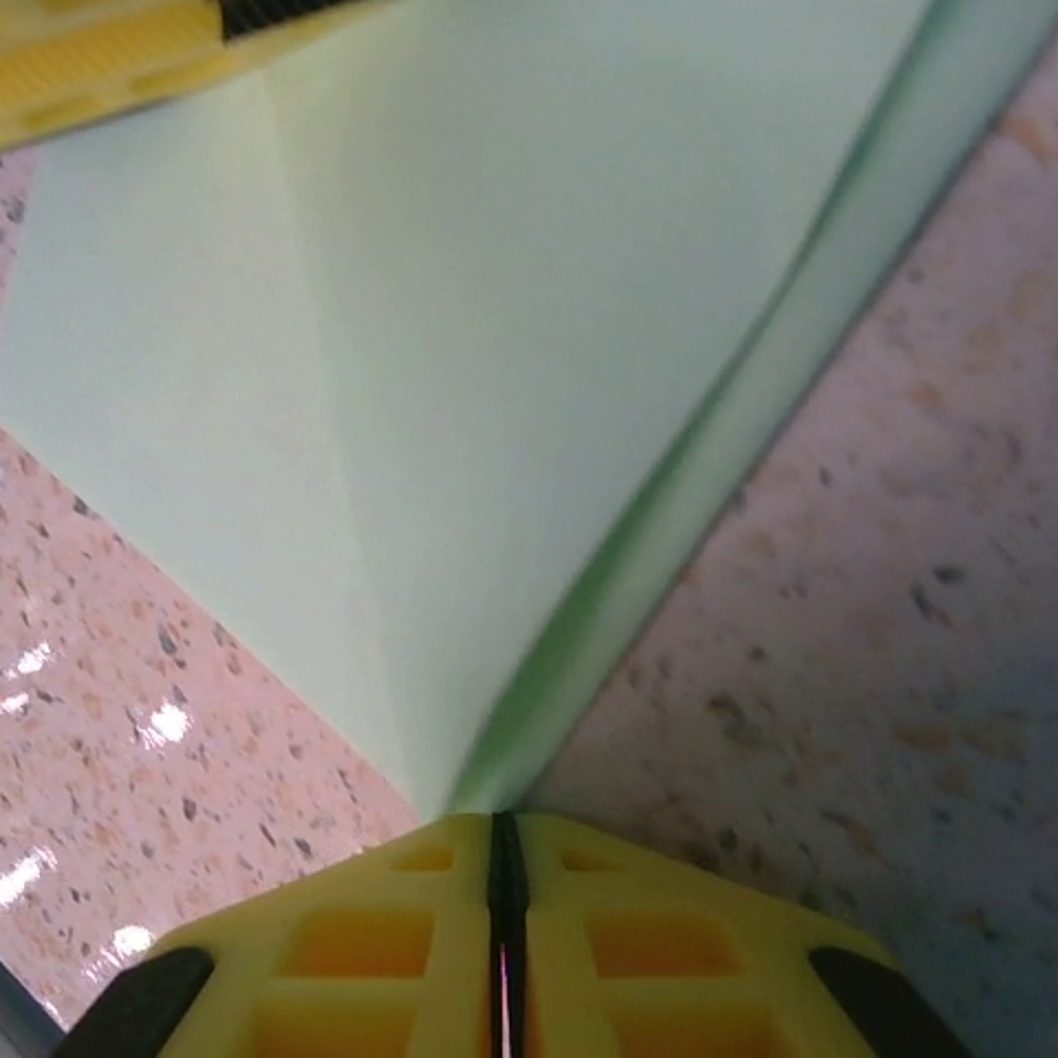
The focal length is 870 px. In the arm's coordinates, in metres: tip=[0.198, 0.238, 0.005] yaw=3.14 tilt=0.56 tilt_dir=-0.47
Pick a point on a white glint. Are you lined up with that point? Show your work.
White glint: at (3, 891)
Where the gripper would land: (513, 852)
Error right in the picture: about -0.108 m
Error up in the picture: about -0.041 m
Picture right, in the arm's axes = (cos(yaw), sin(yaw)) = (cos(3.14), sin(3.14)) = (-1.000, 0.002)
Picture up, in the arm's axes = (-sin(yaw), cos(yaw)) = (-0.002, -1.000)
Move = error right * picture right + error up * picture up = -0.108 * (-1.000, 0.002) + (-0.041) * (-0.002, -1.000) = (0.108, 0.041) m
Goal = tip + move = (0.198, 0.238) + (0.108, 0.041) = (0.306, 0.279) m
Length of the move = sqrt(0.108^2 + 0.041^2) = 0.116 m
Lined up (within 0.02 m)? 0.116 >= 0.02, so no
